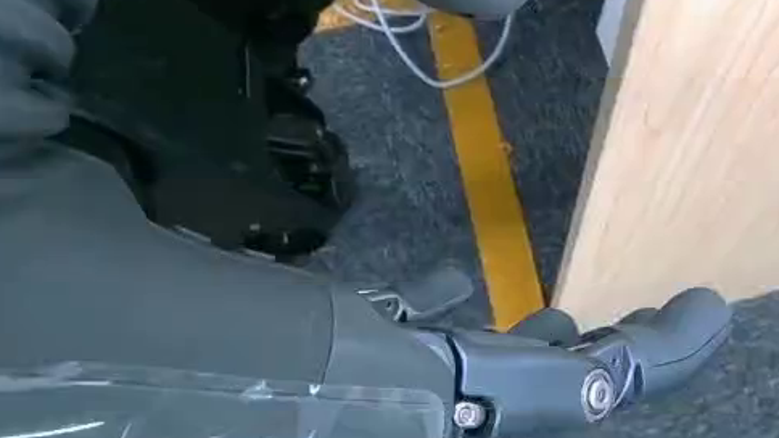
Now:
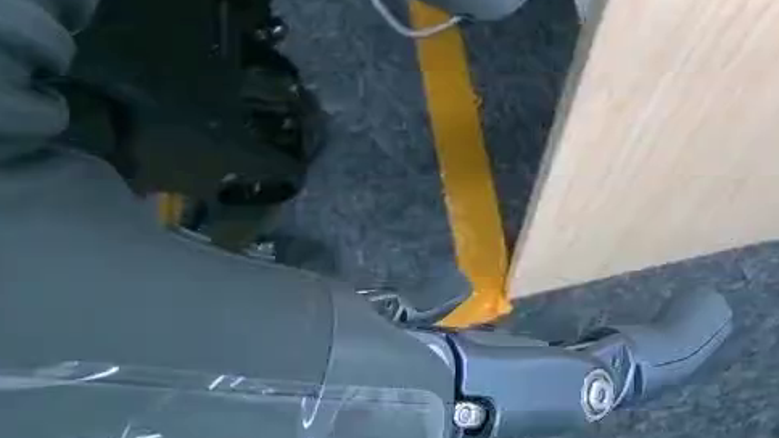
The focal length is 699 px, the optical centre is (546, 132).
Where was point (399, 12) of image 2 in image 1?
[427, 65]
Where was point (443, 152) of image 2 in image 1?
[474, 200]
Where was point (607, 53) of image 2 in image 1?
[641, 74]
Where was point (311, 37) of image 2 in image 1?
[338, 92]
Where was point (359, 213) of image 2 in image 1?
[392, 267]
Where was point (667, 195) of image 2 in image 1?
[708, 231]
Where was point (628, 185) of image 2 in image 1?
[668, 221]
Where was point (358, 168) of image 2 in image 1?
[389, 221]
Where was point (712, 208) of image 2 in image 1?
[756, 244]
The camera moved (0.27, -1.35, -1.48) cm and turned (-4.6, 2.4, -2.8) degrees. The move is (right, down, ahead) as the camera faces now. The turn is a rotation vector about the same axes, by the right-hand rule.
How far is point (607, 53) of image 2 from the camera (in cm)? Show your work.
Same point in image 1: (641, 74)
Lens distortion: small
Without the rotation = (641, 74) rotated by (4.6, -2.4, 2.8) degrees = (616, 21)
Disparity in y = 21 − 53 = -32 px
Pixels from centre = 21 − 132 = -111 px
Depth = (focal length × move down − pixels from centre × move ahead) / disparity = (699 × (-1.35) − (-111) × (-1.48)) / (-32) = (-943.65 − 164.28) / (-32) = -1107.93 / (-32) = 34.6 cm
